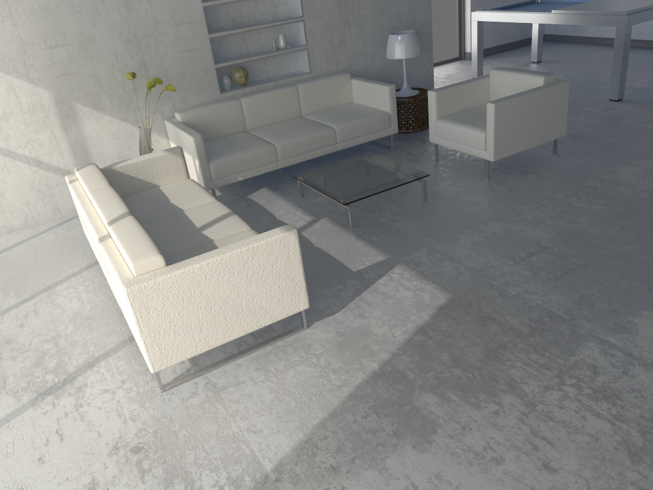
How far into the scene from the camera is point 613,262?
10.2 feet

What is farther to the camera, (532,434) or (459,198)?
(459,198)

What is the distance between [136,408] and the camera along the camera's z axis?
8.30ft

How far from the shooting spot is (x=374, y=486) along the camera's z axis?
6.60 feet

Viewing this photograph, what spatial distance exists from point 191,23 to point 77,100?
113 cm

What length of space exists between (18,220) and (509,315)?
390cm

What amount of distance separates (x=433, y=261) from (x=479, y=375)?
3.36ft

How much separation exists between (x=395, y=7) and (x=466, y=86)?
1.50 m

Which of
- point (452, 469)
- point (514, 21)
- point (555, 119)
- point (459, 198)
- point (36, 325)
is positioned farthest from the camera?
point (514, 21)

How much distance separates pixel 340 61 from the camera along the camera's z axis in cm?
557

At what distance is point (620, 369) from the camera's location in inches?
93.7

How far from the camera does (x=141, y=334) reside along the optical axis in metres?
2.39

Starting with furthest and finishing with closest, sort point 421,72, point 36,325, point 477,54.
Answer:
1. point 477,54
2. point 421,72
3. point 36,325

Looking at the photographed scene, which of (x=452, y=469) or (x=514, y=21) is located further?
(x=514, y=21)

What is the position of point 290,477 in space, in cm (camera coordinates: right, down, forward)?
(-13, 86, 209)

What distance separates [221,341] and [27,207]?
2894mm

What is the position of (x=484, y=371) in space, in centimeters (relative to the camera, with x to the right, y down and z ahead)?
(69, 55, 247)

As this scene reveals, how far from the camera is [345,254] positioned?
3.57 m

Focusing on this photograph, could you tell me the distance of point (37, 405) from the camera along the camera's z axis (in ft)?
8.64

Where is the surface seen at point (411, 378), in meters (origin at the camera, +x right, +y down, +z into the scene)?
(0.37, 0.59, 2.48)

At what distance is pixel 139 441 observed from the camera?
2351 millimetres

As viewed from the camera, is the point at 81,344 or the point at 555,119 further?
the point at 555,119

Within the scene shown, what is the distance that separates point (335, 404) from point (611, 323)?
1363mm
